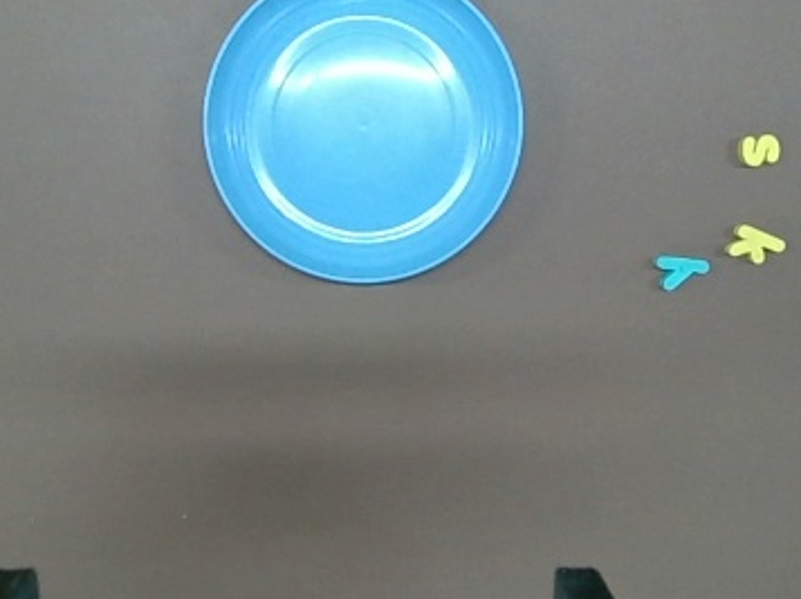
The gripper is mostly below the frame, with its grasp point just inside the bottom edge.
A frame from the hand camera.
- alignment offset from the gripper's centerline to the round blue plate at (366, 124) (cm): right: 1.7 and up: 11.3
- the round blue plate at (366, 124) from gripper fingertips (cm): 41.7
